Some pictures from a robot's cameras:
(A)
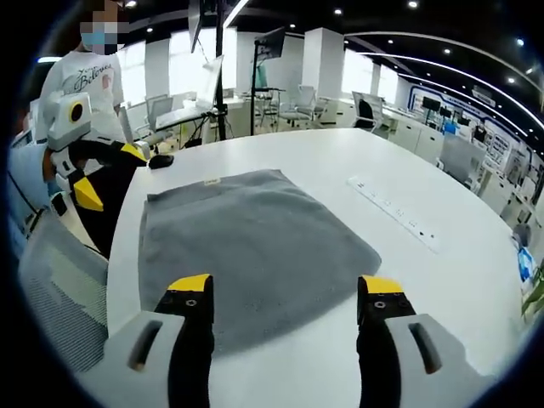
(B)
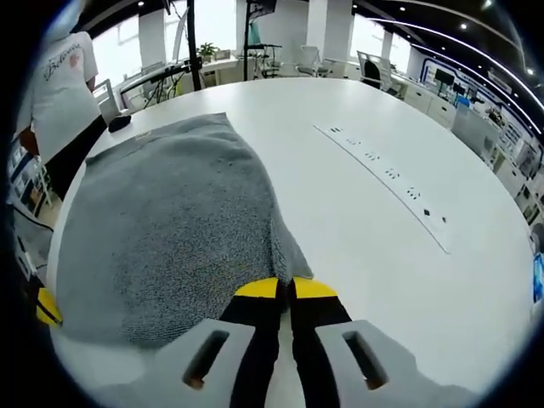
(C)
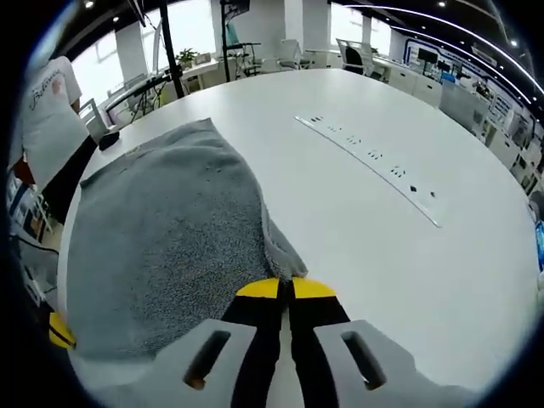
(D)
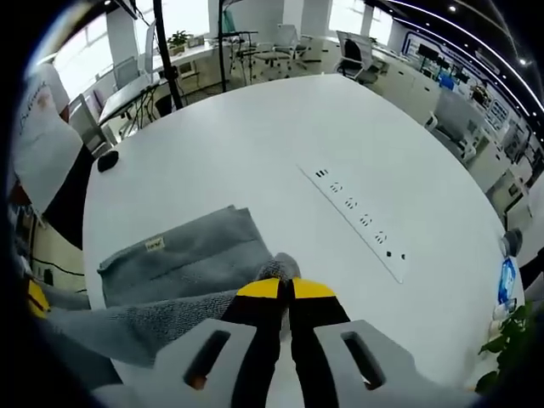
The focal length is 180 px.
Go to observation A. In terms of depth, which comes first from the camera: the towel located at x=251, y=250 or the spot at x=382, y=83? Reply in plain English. The towel located at x=251, y=250 is in front.
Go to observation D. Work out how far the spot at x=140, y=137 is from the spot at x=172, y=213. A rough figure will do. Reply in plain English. Approximately 0.4 meters.
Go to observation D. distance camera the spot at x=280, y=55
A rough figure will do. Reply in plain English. 2.1 meters from the camera.
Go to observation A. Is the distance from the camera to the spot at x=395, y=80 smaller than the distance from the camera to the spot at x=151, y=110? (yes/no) no
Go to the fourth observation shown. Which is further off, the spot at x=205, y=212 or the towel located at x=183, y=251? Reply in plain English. Looks like the spot at x=205, y=212.
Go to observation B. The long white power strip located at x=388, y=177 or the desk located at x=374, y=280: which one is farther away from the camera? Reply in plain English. The long white power strip.
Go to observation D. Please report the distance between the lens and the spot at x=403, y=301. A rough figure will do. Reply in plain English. Maybe 0.2 meters.
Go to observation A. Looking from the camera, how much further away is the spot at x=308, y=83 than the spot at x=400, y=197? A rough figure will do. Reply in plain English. Roughly 3.3 meters.
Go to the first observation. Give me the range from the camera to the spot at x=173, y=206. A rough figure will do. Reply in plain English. The spot at x=173, y=206 sits about 0.3 meters away.
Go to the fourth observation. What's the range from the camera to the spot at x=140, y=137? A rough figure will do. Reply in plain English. I'd estimate 0.4 meters.
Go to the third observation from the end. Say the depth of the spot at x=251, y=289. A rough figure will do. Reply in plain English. The spot at x=251, y=289 sits about 0.1 meters away.
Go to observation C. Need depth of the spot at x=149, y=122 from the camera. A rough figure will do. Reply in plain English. It's about 0.4 meters away.
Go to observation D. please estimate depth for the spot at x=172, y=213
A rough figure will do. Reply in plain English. It's about 0.3 meters away.
